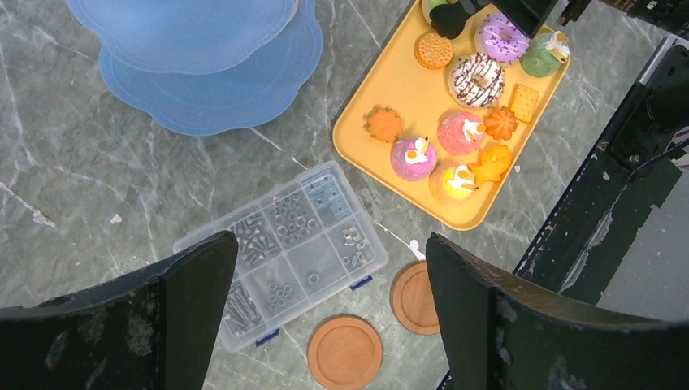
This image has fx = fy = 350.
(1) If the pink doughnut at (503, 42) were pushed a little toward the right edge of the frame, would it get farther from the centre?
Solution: Yes
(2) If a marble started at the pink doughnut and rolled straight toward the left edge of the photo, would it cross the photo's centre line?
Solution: Yes
